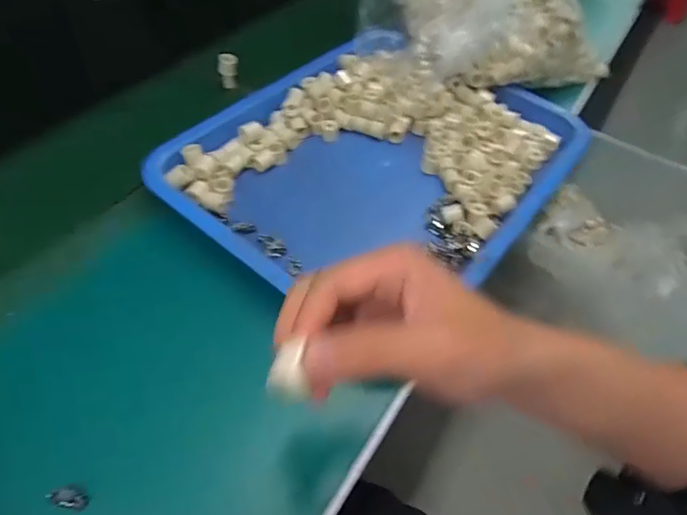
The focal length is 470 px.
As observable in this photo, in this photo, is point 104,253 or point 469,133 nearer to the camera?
point 104,253

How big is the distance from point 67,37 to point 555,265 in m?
1.23

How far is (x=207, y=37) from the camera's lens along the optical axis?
81.2 cm

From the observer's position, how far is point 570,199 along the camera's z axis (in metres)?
1.08

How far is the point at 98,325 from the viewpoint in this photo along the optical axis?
471mm

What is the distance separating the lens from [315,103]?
0.57 metres

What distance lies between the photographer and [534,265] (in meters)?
1.04

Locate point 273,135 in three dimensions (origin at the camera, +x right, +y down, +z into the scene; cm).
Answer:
(-7.9, -14.0, 53.7)

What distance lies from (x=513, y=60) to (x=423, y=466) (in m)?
0.92

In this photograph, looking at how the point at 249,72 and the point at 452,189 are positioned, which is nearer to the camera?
the point at 452,189

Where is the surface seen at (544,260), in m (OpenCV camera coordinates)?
(0.455, 0.006, 1.034)

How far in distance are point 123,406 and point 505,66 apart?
1.894 feet

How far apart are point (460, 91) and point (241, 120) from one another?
288 millimetres

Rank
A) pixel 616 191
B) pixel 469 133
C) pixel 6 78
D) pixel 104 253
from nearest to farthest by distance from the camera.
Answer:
pixel 104 253 < pixel 469 133 < pixel 6 78 < pixel 616 191

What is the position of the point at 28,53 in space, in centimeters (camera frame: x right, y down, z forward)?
(-65.9, -43.0, 101.1)

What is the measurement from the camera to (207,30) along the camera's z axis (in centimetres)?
80.8

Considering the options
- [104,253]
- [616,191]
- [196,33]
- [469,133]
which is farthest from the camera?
[616,191]

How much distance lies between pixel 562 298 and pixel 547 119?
1.906ft

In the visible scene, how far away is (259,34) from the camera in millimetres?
849

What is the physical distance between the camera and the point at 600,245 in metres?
1.08

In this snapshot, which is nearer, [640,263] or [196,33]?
[196,33]

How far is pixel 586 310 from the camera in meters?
1.04

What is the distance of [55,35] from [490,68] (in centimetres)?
99.3
